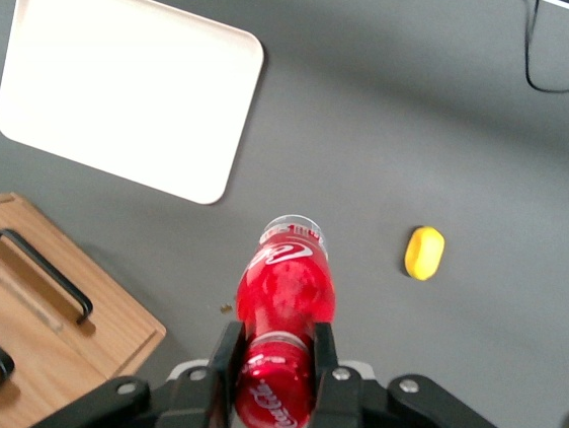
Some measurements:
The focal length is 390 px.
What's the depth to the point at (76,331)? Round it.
0.53 meters.
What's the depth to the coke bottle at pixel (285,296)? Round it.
0.16 meters.
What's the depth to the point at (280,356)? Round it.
0.12 meters.
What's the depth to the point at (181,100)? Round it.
0.60 meters.
